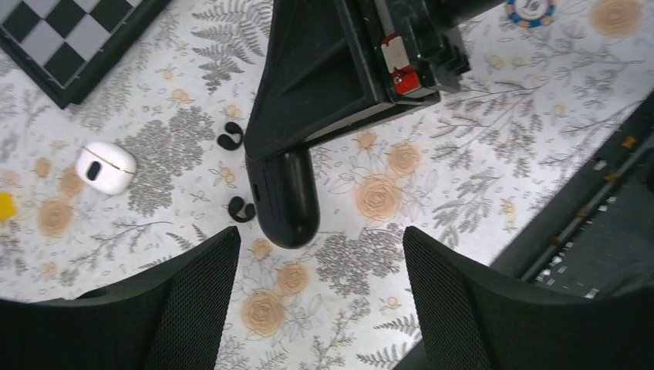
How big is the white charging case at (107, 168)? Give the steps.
True size: about 5.3 cm
Edges: (80, 154), (131, 180)
Size in the image = sqrt((131 - 80)^2 + (180 - 154)^2) = 57 px
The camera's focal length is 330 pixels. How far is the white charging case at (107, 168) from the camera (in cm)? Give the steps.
Depth = focal length * true size / size in the image = 330 * 5.3 / 57 = 30.7 cm
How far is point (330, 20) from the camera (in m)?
0.121
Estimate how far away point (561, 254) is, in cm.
27.3
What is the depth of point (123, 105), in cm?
33.7
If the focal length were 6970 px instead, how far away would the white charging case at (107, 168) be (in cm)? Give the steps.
Depth = focal length * true size / size in the image = 6970 * 5.3 / 57 = 648.1 cm
